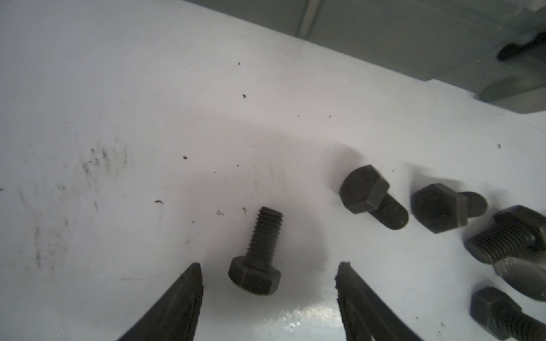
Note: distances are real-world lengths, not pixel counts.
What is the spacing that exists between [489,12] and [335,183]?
82 mm

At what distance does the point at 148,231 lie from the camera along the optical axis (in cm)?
9.9

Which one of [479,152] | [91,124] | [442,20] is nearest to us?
[442,20]

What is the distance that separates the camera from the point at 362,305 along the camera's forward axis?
0.07 metres

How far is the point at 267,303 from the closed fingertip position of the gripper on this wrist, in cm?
2.1

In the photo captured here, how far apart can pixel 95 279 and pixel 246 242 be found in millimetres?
76

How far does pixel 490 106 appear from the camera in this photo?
0.390ft

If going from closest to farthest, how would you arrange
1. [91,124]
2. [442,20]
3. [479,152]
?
[442,20]
[91,124]
[479,152]

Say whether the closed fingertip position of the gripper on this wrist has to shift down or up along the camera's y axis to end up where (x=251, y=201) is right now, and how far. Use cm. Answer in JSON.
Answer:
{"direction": "up", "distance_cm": 3.3}

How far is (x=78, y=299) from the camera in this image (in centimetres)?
9.4

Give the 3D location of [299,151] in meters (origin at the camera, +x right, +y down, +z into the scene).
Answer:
(0.017, -0.007, 0.107)

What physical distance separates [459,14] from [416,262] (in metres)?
0.11

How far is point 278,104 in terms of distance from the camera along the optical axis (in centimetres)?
10.7

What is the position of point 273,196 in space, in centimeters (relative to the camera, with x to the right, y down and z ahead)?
(0.2, 1.6, 10.5)

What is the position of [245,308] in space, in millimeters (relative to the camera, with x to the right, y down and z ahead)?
(-13, 71, 102)

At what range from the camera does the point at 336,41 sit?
0.10m

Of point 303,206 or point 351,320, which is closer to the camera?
point 351,320

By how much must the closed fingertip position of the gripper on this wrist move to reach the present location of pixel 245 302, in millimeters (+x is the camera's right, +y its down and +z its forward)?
(-12, 18, 8)

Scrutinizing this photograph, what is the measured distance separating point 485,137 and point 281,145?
0.13 meters

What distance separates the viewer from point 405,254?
0.11 m

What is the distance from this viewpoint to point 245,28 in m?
0.11

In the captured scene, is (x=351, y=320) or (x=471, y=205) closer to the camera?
(x=351, y=320)

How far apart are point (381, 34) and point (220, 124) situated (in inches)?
3.38

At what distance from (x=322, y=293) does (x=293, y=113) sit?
0.312 feet

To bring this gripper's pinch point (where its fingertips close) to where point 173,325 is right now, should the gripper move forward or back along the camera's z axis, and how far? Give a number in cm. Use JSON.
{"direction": "back", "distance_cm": 2.6}

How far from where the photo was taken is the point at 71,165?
96 mm

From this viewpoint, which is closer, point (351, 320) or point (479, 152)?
point (351, 320)
